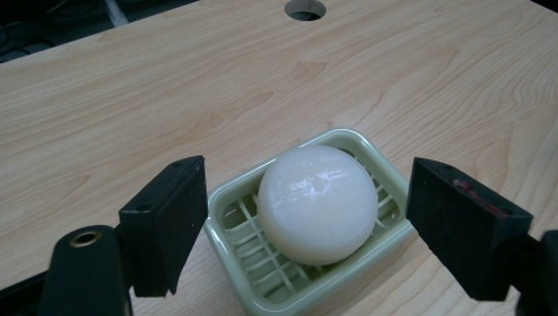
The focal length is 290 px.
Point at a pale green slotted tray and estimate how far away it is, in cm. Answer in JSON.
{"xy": [282, 286], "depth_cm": 15.6}
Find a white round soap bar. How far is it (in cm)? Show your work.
Location: (316, 194)
Edges: (317, 145), (317, 265)
Size in pixels = 265 - 145 = 120 px
Actual size ≈ 6.6 cm
Distance = focal length · actual size / size in pixels = 290 · 6.6 / 120 = 15.9 cm
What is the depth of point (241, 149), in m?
0.228
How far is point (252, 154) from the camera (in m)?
0.225
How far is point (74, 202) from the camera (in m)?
0.200
